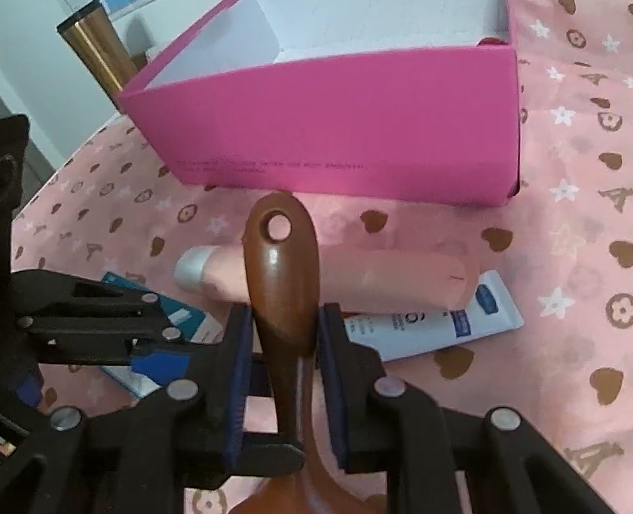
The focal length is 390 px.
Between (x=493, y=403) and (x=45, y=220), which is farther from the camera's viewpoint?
(x=45, y=220)

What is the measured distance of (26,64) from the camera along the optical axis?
2.719ft

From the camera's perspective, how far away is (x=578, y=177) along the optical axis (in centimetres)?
20.0

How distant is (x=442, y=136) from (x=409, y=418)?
0.507 ft

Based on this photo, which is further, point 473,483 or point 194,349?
point 194,349

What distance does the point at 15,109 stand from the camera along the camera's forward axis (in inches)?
40.89

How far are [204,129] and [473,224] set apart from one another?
0.191m

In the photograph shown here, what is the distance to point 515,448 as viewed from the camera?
6.2cm

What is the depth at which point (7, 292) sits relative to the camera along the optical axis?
0.122 metres

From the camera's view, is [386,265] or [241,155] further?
[241,155]

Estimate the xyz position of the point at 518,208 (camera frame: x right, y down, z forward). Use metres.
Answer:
(0.121, -0.026, 0.207)

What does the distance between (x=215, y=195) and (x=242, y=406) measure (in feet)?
0.823

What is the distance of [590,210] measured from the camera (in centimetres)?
18.5

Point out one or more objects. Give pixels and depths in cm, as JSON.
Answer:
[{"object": "white tube", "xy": [431, 324], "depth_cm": 17.0}, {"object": "brown wooden comb", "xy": [283, 289], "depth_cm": 11.5}, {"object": "open pink box", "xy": [349, 139], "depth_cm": 21.4}]

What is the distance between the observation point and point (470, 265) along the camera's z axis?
189 millimetres

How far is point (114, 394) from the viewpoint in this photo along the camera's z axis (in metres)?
0.217

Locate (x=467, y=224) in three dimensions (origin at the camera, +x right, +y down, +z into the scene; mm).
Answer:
(89, -18, 215)

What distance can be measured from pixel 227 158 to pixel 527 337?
0.234 meters
